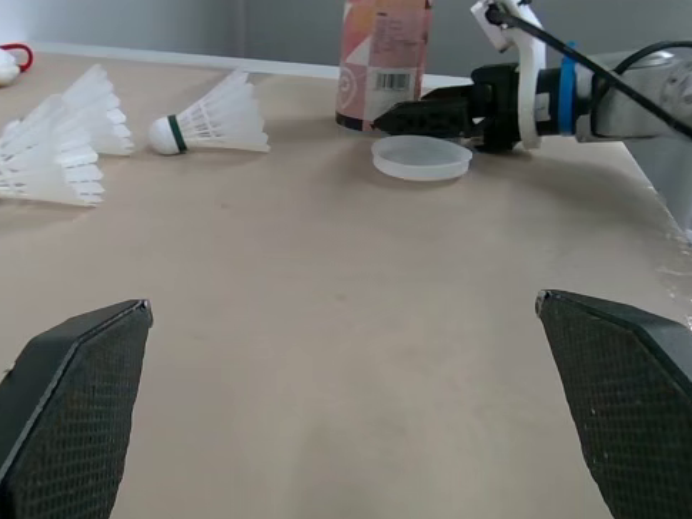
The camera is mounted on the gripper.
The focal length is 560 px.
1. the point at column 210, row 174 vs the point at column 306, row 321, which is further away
the point at column 210, row 174
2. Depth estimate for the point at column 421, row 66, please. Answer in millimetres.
roughly 473 millimetres
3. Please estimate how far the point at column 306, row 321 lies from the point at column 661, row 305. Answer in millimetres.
roughly 155 millimetres
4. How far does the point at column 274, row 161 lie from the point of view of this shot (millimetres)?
roughly 402 millimetres
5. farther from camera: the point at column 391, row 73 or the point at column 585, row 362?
the point at column 391, row 73
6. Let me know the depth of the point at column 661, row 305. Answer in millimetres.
roughly 250 millimetres
